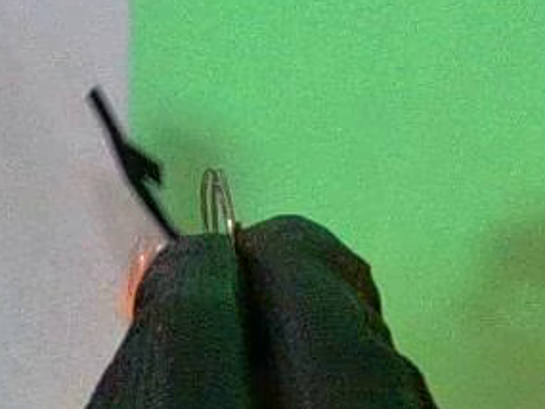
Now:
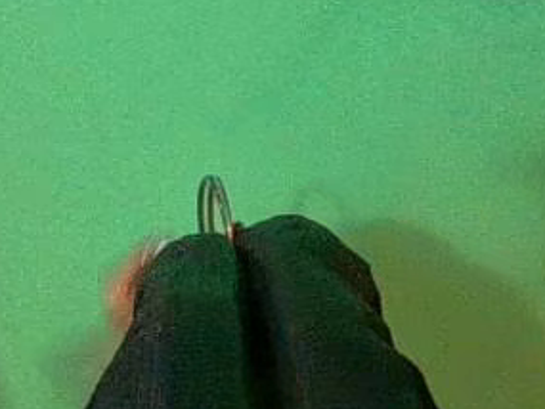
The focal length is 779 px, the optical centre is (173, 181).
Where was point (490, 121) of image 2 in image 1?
out of view
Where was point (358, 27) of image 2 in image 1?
out of view
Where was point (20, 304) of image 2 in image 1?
[276, 2]
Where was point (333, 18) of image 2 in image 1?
out of view
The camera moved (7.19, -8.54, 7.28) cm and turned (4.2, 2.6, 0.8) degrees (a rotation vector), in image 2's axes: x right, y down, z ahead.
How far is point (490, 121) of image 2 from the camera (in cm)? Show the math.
Match in image 1: out of view, so can't triangulate
Estimated depth ≈ 10.6 cm
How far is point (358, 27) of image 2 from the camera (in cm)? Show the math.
Match in image 1: out of view, so can't triangulate
Estimated depth ≈ 11.6 cm
